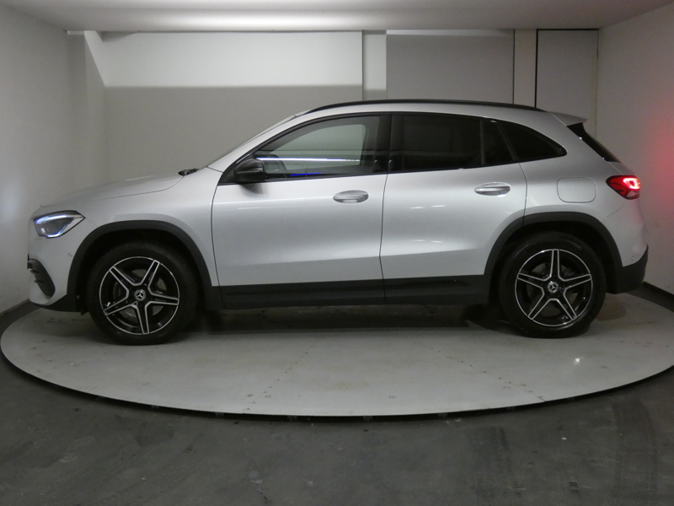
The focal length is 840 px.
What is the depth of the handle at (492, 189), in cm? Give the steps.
Opposite edges: (474, 189), (510, 189)
Physical size ~ 23.5 cm
Apparent size = 510 - 474 = 36 px
Depth = focal length * physical size / apparent size = 840 * 23.5 / 36 = 548.3 cm
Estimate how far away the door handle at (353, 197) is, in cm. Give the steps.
Opposite edges: (333, 196), (368, 196)
Physical size ~ 23.0 cm
Apparent size = 368 - 333 = 35 px
Depth = focal length * physical size / apparent size = 840 * 23.0 / 35 = 552.0 cm
